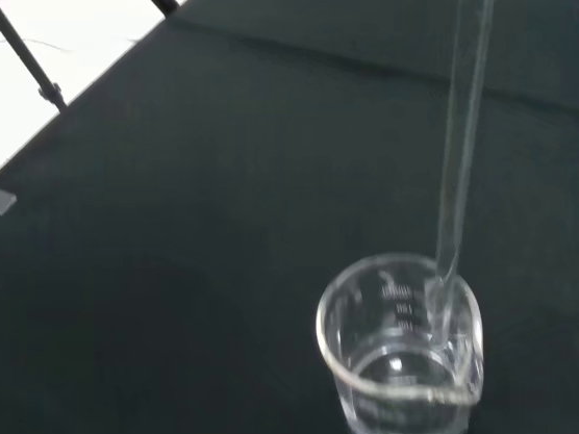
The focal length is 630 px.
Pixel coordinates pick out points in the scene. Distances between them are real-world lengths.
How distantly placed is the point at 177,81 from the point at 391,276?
0.332 m

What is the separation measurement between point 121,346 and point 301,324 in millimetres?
110

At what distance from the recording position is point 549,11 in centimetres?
52.7

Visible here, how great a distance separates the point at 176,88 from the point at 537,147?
0.293 meters

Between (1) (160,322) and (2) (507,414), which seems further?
(1) (160,322)

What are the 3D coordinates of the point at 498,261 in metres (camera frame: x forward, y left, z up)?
(0.381, -0.125, -0.027)

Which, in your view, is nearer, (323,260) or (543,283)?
(543,283)

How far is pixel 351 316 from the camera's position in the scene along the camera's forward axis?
29.3 centimetres

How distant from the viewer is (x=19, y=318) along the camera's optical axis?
1.356 ft

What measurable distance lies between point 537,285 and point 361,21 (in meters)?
0.299

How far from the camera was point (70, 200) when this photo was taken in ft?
1.564

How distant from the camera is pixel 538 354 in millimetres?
340

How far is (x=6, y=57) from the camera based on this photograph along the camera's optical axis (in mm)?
1859

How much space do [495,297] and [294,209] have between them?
14.3 cm

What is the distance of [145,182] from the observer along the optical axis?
476 millimetres

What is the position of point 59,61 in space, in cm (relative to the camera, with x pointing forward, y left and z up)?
(183.7, 65.4, 44.4)

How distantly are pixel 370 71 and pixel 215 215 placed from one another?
0.182m

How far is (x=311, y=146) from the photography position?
1.547ft

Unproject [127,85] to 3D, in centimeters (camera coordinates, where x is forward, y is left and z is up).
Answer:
(55.7, 14.0, 11.4)

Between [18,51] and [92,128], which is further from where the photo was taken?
[18,51]

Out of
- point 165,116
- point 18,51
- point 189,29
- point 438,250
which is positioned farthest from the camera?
point 18,51

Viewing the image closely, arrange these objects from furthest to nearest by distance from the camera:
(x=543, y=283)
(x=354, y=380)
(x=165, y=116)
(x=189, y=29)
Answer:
(x=189, y=29), (x=165, y=116), (x=543, y=283), (x=354, y=380)

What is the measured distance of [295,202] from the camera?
1.437ft
